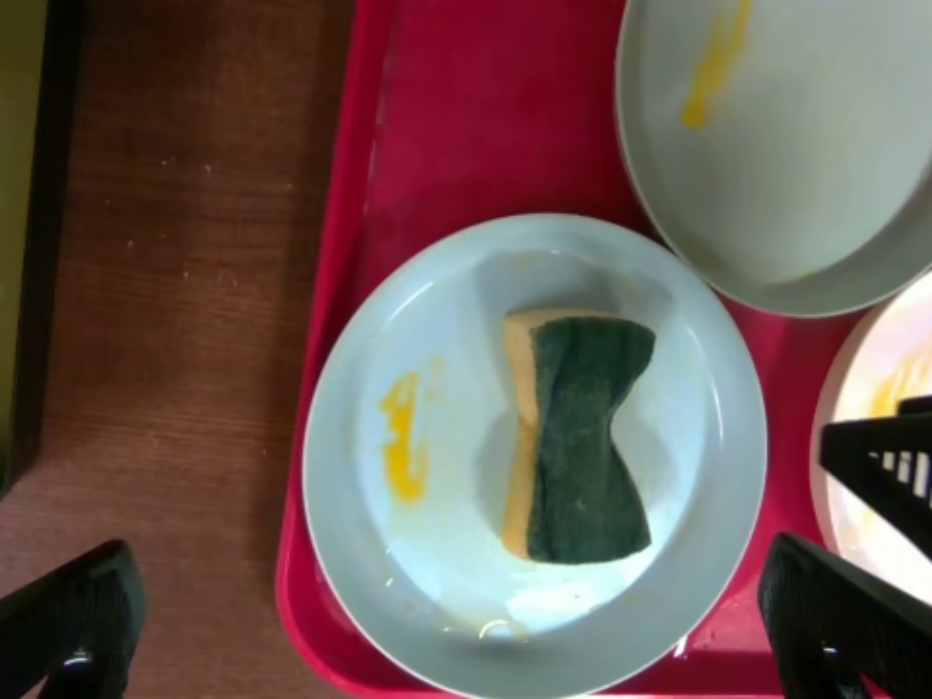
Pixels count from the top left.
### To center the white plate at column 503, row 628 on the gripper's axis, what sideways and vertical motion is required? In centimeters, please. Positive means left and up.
(-2.0, -14.3)

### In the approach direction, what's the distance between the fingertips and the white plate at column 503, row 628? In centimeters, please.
11.0

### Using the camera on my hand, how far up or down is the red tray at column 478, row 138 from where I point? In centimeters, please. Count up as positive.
+3.8

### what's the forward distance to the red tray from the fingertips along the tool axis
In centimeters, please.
19.2

